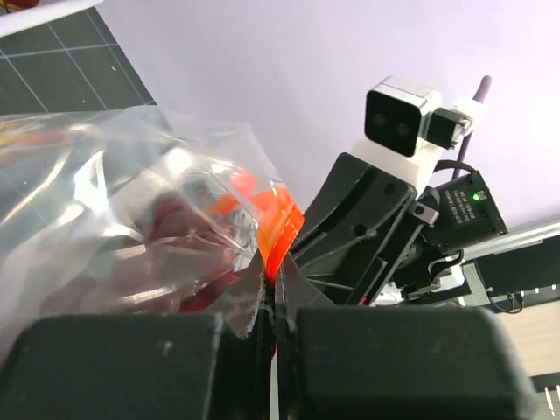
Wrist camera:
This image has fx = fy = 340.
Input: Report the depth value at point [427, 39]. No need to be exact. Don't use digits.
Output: five hundred eighty-eight millimetres
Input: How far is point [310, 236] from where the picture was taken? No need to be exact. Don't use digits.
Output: two hundred ten millimetres
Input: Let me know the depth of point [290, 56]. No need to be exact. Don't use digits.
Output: six hundred twenty-eight millimetres
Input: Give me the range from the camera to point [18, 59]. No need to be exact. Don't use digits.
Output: four hundred six millimetres
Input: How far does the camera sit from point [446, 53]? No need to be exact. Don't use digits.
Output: five hundred ninety-five millimetres
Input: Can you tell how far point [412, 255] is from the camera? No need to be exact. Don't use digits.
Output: three hundred sixteen millimetres
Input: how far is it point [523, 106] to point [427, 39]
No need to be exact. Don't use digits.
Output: two hundred nineteen millimetres
